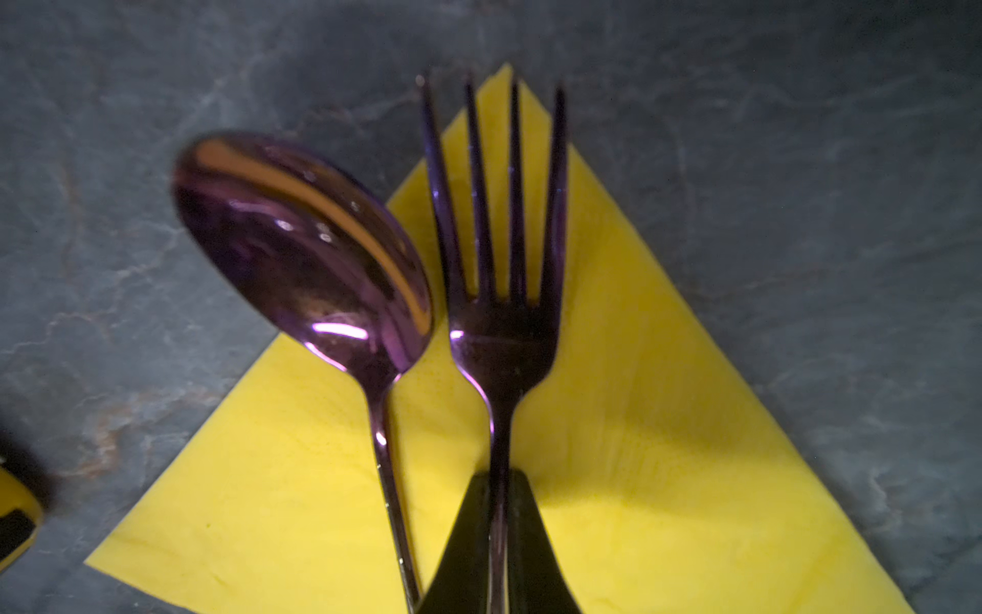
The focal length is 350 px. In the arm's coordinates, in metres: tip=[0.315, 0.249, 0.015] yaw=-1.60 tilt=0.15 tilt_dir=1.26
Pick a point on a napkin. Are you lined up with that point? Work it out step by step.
Napkin: at (664, 415)
Going straight down, the gripper lands at: (493, 488)
Error right in the picture ~ 0.039 m
Error up in the picture ~ 0.030 m
Picture right, in the arm's axes = (cos(yaw), sin(yaw)) = (cos(-1.60), sin(-1.60)) = (-0.029, -1.000)
Picture up, in the arm's axes = (-sin(yaw), cos(yaw)) = (1.000, -0.029)
Move = error right * picture right + error up * picture up = 0.039 * (-0.029, -1.000) + 0.030 * (1.000, -0.029) = (0.029, -0.040) m
Target = tip + move = (0.315, 0.249) + (0.029, -0.040) = (0.344, 0.209) m
Length of the move = sqrt(0.029**2 + (-0.040)**2) = 0.049 m
Lined up (within 0.02 m)? 0.049 >= 0.02, so no
